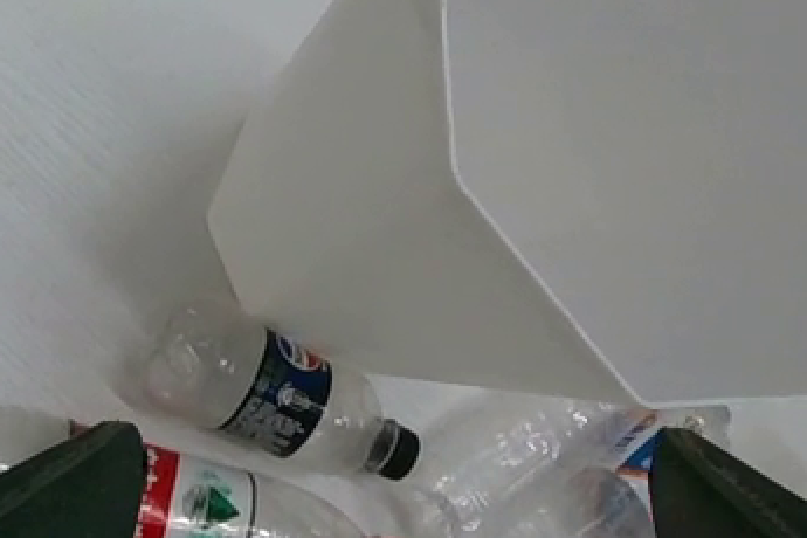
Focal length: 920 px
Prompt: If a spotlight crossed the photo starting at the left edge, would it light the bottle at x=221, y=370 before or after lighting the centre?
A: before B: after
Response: A

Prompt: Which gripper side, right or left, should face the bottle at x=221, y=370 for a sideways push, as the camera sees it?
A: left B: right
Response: A

